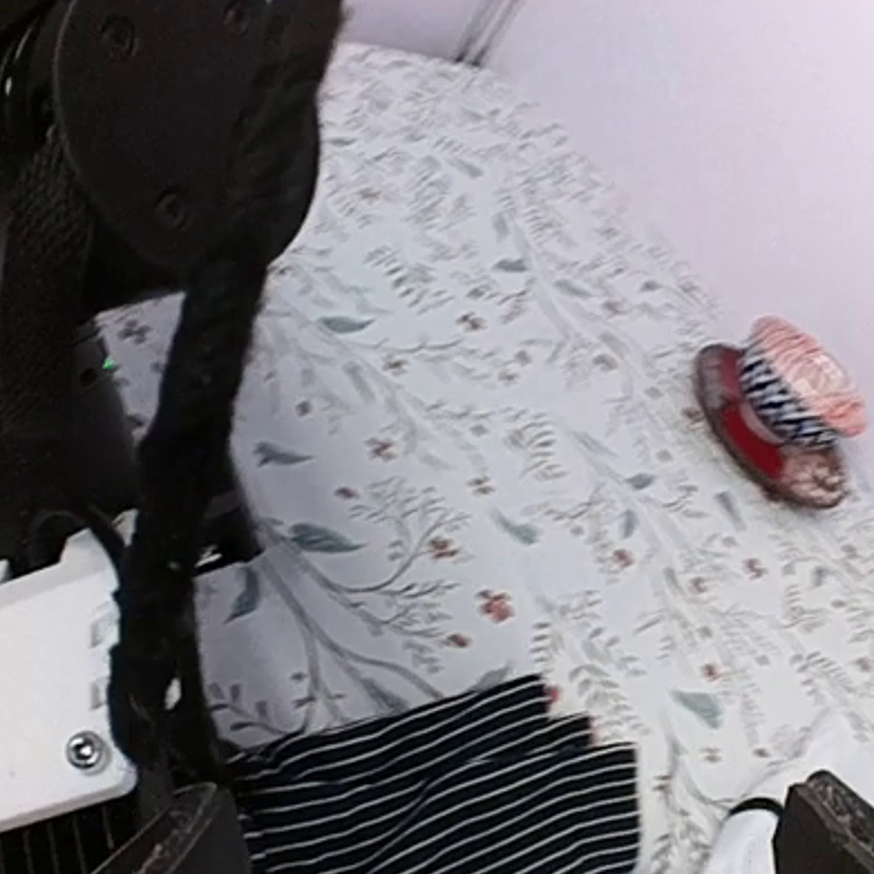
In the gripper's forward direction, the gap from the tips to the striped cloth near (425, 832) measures four inches.
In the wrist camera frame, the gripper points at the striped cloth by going down.
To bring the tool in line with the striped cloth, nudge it left.
